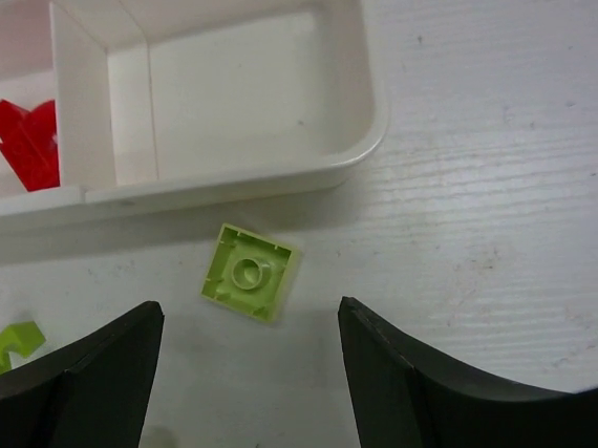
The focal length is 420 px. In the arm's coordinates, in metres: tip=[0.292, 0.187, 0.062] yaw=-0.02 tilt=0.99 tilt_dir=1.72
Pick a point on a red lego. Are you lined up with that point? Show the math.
Red lego: at (27, 133)
Where the gripper would land if lowered vertically: (260, 307)
Offset right in the picture ≈ -0.107 m
Offset up in the picture ≈ 0.078 m
Picture right, in the arm's axes = (cos(yaw), sin(yaw)) = (cos(-0.02), sin(-0.02)) = (1.000, -0.020)
Picture up, in the arm's axes = (-sin(yaw), cos(yaw)) = (0.020, 1.000)
Move = offset right × picture right + offset up × picture up = -0.107 × (1.000, -0.020) + 0.078 × (0.020, 1.000) = (-0.105, 0.080) m
Target = tip + move = (0.292, 0.187) + (-0.105, 0.080) = (0.187, 0.267) m
Length of the move = √((-0.105)² + 0.080²) = 0.132 m
Lined up (within 0.02 m)? 0.132 ≥ 0.02, so no
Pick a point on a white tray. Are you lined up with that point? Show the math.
White tray: at (195, 102)
Where the gripper would land if lowered vertically: (260, 307)
Offset right in the picture ≈ -0.034 m
Offset up in the picture ≈ 0.094 m
Picture right, in the arm's axes = (cos(yaw), sin(yaw)) = (cos(-0.02), sin(-0.02)) = (1.000, -0.020)
Picture up, in the arm's axes = (-sin(yaw), cos(yaw)) = (0.020, 1.000)
Move = offset right × picture right + offset up × picture up = -0.034 × (1.000, -0.020) + 0.094 × (0.020, 1.000) = (-0.032, 0.095) m
Target = tip + move = (0.292, 0.187) + (-0.032, 0.095) = (0.260, 0.282) m
Length of the move = √((-0.032)² + 0.095²) = 0.100 m
Lined up (within 0.02 m)? 0.100 ≥ 0.02, so no
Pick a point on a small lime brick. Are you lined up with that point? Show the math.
Small lime brick: at (21, 338)
Where the gripper would land if lowered vertically: (260, 307)
Offset right in the picture ≈ -0.120 m
Offset up in the picture ≈ -0.015 m
Picture right, in the arm's axes = (cos(yaw), sin(yaw)) = (cos(-0.02), sin(-0.02)) = (1.000, -0.020)
Picture up, in the arm's axes = (-sin(yaw), cos(yaw)) = (0.020, 1.000)
Move = offset right × picture right + offset up × picture up = -0.120 × (1.000, -0.020) + (-0.015) × (0.020, 1.000) = (-0.120, -0.013) m
Target = tip + move = (0.292, 0.187) + (-0.120, -0.013) = (0.172, 0.174) m
Length of the move = √((-0.120)² + (-0.013)²) = 0.121 m
Lined up (within 0.02 m)? 0.121 ≥ 0.02, so no
